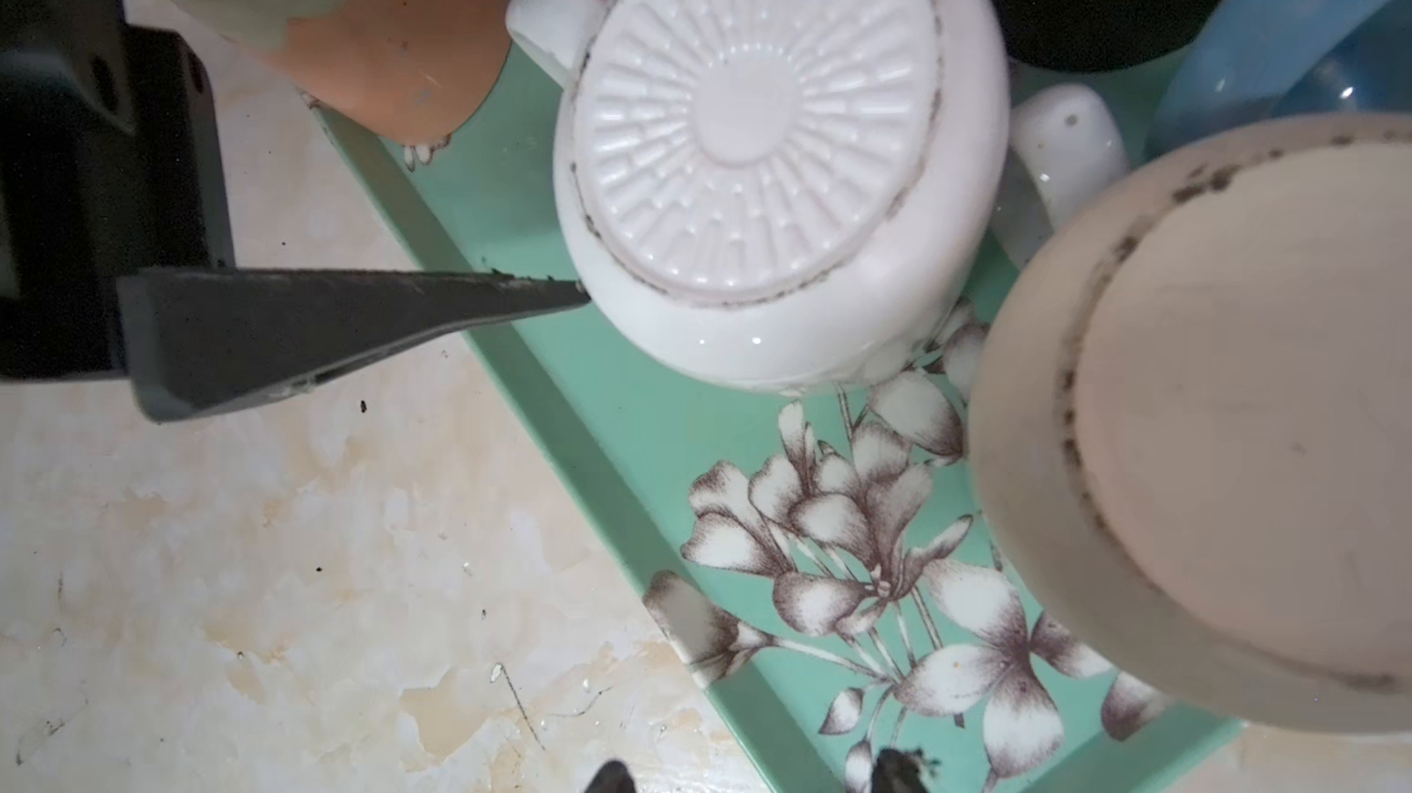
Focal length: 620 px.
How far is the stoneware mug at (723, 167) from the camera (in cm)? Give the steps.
Actual span ≈ 8.4 cm
Opposite edges: (558, 212), (1008, 92)
Span in the image = √((1008 - 558)² + (212 - 92)²) = 466 px
Distance = focal length · actual span / span in the image = 620 · 8.4 / 466 = 11.2 cm
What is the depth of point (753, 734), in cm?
18.3
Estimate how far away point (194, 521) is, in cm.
29.6
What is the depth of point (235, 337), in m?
0.10
